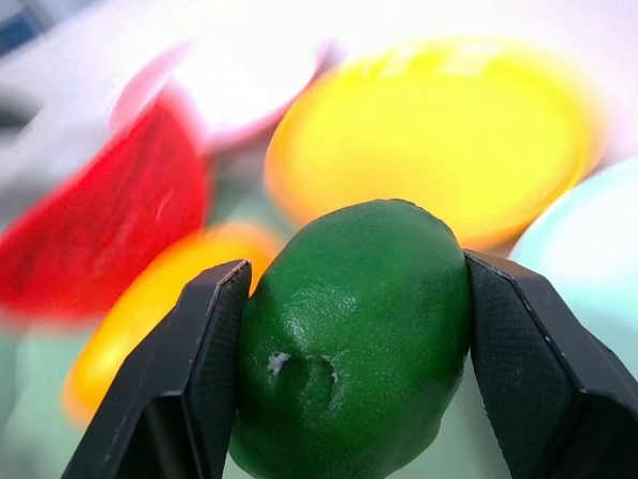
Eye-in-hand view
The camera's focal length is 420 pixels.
depth at the fruit @ x=349, y=337 = 7.5 cm
true distance point x=277, y=357 to the fruit @ x=349, y=337 = 1.3 cm
measured depth of point x=277, y=357 = 7.6 cm
camera range to point x=218, y=347 = 7.1 cm
depth at point x=376, y=461 = 7.6 cm
estimated depth of point x=557, y=472 = 6.5 cm
lens-to-point x=490, y=356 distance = 8.3 cm
